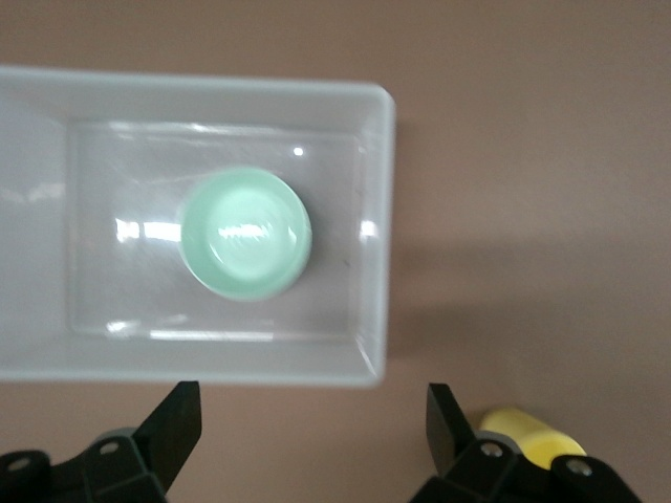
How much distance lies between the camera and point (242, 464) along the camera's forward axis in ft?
1.384

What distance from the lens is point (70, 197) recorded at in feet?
1.311

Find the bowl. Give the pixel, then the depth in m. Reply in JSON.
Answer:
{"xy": [246, 234], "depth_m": 0.413}

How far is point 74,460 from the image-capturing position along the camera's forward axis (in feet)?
0.358

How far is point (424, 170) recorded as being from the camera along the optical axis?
1.381 feet

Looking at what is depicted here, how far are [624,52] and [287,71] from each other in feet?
1.169

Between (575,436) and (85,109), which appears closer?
(85,109)

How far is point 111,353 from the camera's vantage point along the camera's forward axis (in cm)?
36.6

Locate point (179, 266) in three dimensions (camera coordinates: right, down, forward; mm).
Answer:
(-161, 11, 411)

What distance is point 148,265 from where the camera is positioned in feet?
1.342

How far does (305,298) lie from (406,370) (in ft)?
0.430

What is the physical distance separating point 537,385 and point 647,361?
0.127 m

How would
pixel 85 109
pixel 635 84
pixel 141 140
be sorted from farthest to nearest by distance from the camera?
1. pixel 635 84
2. pixel 141 140
3. pixel 85 109

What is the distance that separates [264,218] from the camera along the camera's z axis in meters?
0.413

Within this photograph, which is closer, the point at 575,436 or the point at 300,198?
the point at 300,198

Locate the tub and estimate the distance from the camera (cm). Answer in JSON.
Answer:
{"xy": [376, 241], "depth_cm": 34.4}

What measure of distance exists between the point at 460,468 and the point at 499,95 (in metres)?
0.415

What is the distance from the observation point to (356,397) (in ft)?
1.399

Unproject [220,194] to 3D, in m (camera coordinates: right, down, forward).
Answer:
(-0.119, -0.062, 0.408)
